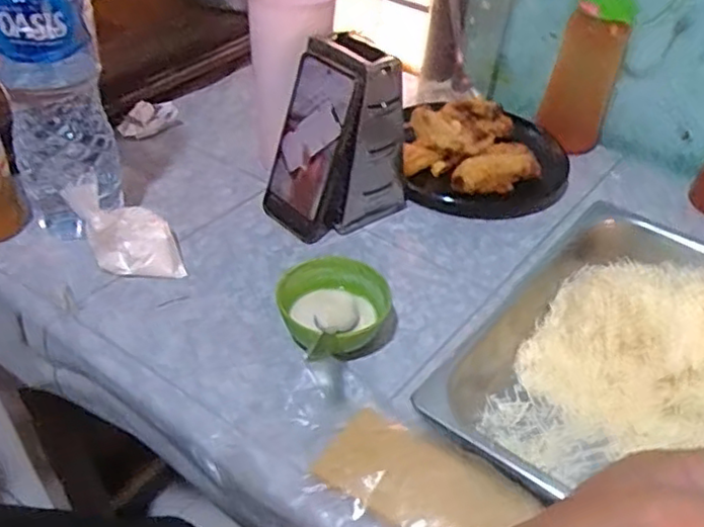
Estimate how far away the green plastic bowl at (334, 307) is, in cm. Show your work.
Edge pixels: (276, 305), (393, 306)
Real size ≈ 9.9 cm
Size in the image = √((393 - 276)² + (306 - 305)²) = 117 px
Focal length ≈ 680 px
Distance = focal length · real size / size in the image = 680 · 9.9 / 117 = 57.5 cm
